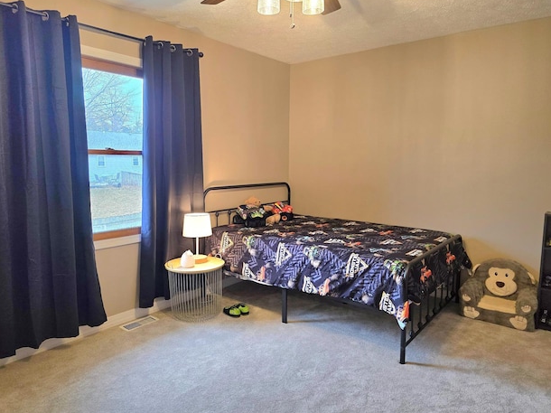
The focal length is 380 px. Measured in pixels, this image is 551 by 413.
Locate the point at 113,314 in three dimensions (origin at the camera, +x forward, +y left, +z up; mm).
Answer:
(3180, 1344, -891)

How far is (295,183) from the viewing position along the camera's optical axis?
16.3ft

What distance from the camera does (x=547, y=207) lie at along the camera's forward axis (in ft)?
10.9

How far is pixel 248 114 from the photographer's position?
4.32 m

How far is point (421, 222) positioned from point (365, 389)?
215 cm

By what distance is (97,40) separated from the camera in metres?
2.93

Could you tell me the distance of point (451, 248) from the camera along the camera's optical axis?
3.38 metres

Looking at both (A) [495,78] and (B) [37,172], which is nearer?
(B) [37,172]

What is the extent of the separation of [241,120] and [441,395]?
3152 mm

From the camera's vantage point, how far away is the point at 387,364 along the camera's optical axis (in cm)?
260

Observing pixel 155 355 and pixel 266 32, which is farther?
pixel 266 32

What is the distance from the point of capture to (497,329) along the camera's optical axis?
3149mm

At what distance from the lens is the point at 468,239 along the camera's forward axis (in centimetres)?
371

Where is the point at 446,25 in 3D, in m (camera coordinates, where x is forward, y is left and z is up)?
(3.41, -1.52, 1.60)

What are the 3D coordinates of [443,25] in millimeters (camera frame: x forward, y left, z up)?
(3410, -1486, 1603)

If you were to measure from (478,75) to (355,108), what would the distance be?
4.13 ft

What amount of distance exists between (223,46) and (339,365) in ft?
10.5

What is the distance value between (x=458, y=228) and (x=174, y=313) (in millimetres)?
2807

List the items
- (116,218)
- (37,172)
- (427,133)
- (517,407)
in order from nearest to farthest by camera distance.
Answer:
(517,407), (37,172), (116,218), (427,133)

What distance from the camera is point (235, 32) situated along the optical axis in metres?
3.60

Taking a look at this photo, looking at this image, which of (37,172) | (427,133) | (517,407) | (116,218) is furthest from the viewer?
(427,133)

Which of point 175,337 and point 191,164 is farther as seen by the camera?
point 191,164

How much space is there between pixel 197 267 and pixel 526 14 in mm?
3416
